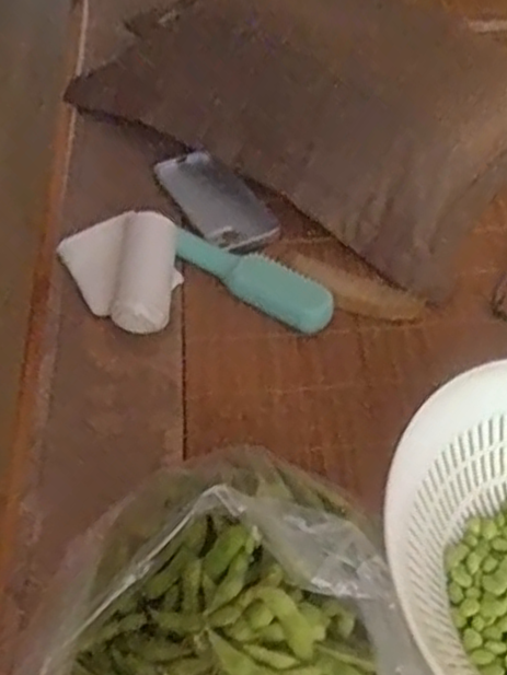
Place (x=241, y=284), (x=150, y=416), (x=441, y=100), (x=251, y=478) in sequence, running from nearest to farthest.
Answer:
(x=251, y=478) → (x=150, y=416) → (x=241, y=284) → (x=441, y=100)

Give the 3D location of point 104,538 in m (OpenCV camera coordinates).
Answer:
(-0.096, 0.130, 0.492)

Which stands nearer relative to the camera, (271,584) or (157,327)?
(271,584)

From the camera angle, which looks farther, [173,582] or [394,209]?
[394,209]

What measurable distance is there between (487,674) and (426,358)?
0.277m

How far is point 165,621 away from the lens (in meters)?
0.441

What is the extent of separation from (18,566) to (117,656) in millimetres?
106

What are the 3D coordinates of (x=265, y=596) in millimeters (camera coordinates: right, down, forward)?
(7, 149, 431)

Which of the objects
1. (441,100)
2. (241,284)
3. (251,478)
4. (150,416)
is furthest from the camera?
(441,100)

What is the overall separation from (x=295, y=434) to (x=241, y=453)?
0.100m

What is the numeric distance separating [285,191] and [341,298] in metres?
0.143

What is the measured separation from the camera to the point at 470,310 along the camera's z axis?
68.0 centimetres

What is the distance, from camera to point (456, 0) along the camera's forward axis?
110.0 centimetres

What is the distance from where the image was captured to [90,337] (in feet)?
2.172

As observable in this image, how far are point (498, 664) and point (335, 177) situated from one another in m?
0.477

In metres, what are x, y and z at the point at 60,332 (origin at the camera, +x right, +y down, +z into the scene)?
(-0.167, -0.004, 0.678)

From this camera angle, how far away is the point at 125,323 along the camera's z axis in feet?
2.133

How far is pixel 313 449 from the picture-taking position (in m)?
0.590

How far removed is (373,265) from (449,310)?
84mm

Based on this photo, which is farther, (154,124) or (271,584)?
(154,124)

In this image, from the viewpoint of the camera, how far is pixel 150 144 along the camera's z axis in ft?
2.723

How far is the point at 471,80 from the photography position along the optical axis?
32.00 inches

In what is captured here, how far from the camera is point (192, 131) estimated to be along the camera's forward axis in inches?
32.64
